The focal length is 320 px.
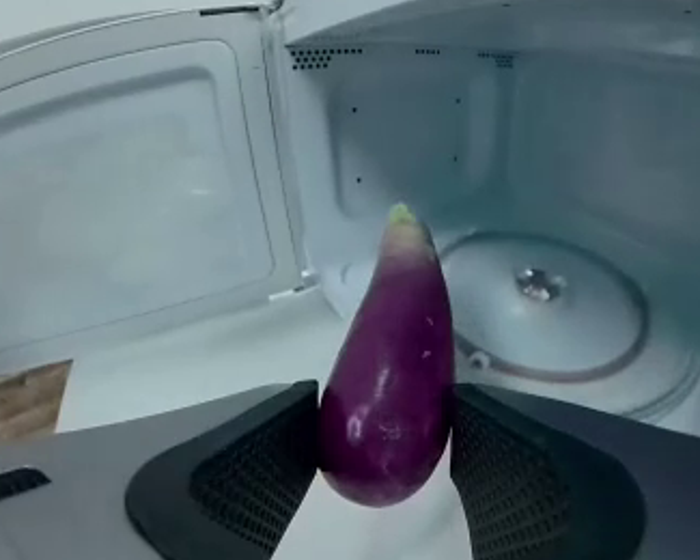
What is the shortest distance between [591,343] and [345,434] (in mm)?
174

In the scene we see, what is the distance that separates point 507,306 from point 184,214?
0.835 ft

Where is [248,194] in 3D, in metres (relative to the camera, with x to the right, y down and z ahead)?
(-0.082, -0.066, 0.251)

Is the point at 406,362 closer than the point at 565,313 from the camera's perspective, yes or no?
Yes

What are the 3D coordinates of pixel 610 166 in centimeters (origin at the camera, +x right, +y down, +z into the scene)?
(24.7, -10.0, 23.9)

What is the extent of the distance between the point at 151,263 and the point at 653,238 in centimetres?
43.6

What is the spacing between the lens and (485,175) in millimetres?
355

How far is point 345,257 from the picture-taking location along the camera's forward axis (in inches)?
11.62

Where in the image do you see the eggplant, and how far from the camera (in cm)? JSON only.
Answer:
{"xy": [388, 352], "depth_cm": 10.3}

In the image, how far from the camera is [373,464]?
0.089m

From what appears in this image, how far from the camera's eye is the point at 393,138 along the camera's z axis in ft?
0.925

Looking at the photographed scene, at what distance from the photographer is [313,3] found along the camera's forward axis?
0.134 m

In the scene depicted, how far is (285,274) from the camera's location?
30.1 cm

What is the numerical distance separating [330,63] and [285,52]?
3.6 centimetres

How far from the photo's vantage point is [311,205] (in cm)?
26.9

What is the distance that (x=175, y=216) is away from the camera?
241mm

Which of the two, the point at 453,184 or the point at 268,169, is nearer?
the point at 268,169

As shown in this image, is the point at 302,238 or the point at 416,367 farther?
the point at 302,238
